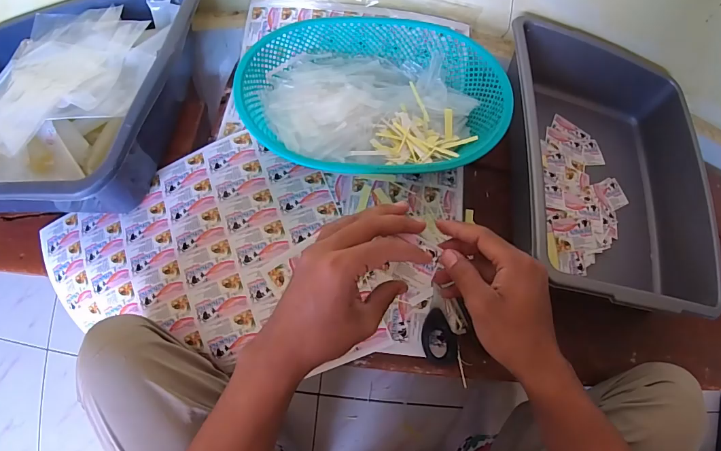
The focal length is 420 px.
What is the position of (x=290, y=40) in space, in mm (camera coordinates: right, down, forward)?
(-88, -250, 510)

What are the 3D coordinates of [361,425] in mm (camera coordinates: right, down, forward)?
(3, 355, 688)

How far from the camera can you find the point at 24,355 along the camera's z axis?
0.67 meters

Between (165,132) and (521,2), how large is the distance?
1.771ft

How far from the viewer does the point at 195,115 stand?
563 mm

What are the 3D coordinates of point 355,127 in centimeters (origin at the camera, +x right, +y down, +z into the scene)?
(-0.5, -11.4, 47.6)

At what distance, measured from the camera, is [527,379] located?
296 millimetres

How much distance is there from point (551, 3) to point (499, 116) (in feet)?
0.82

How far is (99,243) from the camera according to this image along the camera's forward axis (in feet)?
1.55

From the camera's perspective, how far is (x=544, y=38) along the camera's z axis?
1.737 ft

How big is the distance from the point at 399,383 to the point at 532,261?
46.5 centimetres

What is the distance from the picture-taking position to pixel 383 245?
31.9 cm

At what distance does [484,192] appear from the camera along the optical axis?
21.35 inches

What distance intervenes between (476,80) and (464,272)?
11.73 inches

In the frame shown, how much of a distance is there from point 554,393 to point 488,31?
53.1cm

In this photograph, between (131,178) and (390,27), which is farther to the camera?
(390,27)

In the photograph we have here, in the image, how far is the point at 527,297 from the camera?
306 millimetres

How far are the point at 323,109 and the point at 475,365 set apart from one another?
348mm

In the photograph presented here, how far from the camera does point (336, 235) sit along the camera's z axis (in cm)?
33.3
